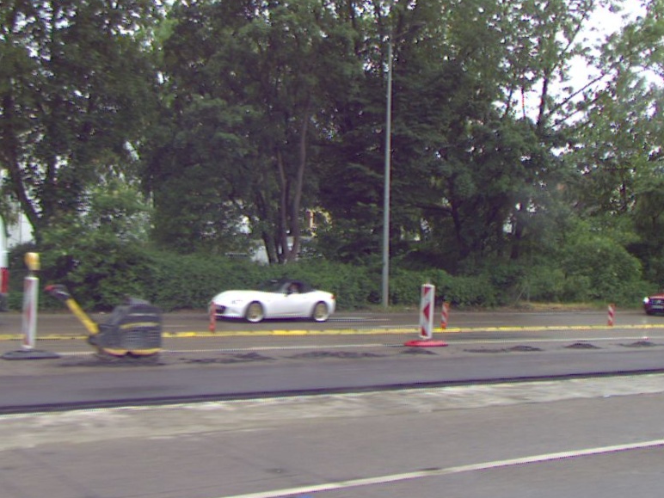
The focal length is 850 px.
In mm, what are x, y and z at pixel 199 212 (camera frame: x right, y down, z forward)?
(-4509, -1196, 28519)

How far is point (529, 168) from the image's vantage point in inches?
1351

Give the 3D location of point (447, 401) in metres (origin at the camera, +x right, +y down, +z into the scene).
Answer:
(1.35, 1.75, 10.32)

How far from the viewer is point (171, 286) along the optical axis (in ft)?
84.4

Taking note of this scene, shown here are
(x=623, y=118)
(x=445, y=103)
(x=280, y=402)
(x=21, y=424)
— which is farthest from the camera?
(x=623, y=118)

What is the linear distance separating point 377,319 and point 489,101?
2212cm

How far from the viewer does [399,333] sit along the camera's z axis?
60.2 feet

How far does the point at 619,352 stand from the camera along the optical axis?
650 inches

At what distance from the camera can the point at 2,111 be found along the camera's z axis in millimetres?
25681

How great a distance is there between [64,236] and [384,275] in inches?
478

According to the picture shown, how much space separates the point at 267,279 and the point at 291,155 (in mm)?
4635

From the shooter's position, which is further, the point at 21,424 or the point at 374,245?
the point at 374,245

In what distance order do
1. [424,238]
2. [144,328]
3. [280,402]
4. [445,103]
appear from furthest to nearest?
1. [424,238]
2. [445,103]
3. [144,328]
4. [280,402]

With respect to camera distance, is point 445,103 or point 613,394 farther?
point 445,103

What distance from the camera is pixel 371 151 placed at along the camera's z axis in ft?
109

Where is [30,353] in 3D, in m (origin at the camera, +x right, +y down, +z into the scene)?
(-4.67, 1.56, 12.60)

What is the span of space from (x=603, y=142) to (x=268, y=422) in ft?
147

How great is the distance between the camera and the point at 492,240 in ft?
129

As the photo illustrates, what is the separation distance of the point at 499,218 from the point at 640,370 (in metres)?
25.9

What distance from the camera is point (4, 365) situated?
10892 millimetres

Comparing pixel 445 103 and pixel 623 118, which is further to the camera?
pixel 623 118

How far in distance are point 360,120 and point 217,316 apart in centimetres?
1256

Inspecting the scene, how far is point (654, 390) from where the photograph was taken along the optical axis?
37.9 ft
